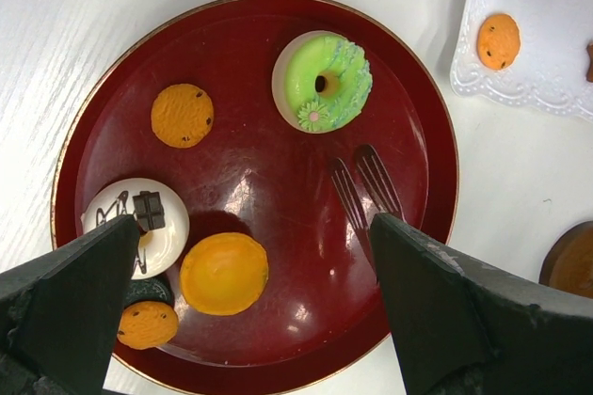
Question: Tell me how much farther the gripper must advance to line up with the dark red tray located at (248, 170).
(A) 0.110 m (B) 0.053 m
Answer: A

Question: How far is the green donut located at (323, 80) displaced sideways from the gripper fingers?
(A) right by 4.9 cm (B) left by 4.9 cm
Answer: A

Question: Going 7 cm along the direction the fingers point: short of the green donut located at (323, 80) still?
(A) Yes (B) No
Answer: A

